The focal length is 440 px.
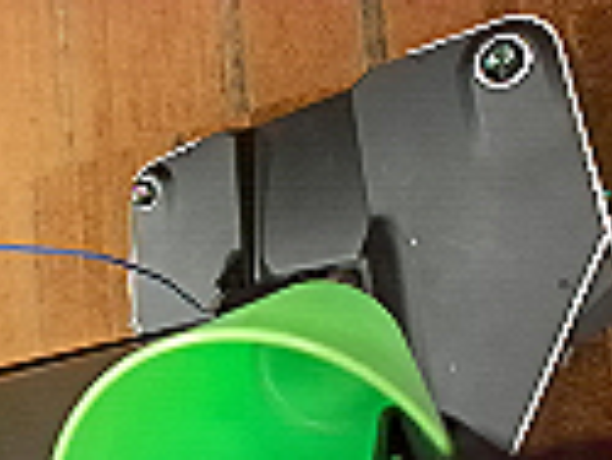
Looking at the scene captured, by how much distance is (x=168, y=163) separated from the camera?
706 mm

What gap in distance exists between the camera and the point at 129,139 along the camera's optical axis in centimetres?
117.0

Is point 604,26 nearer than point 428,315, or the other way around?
point 428,315

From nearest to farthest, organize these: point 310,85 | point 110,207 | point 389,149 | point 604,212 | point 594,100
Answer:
point 604,212, point 389,149, point 594,100, point 310,85, point 110,207

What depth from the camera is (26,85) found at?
143.3cm

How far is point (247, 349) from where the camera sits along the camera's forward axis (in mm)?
164

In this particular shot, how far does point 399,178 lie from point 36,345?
51.94 inches

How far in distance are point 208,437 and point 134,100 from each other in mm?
1157

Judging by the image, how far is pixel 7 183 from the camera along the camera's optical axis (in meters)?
1.484

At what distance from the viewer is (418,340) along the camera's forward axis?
1.492 ft

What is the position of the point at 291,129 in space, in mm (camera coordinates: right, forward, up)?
(-19, 621, 140)

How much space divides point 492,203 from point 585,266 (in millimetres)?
103

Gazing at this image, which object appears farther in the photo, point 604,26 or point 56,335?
point 56,335

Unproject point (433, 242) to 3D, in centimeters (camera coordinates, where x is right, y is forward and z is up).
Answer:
(13.6, 46.2, -1.3)

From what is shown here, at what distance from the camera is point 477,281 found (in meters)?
0.433

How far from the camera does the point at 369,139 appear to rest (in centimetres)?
51.7

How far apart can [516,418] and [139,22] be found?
1206mm

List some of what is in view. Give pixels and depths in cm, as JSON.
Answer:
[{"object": "bright green bowl", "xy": [257, 389], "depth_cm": 16.8}]
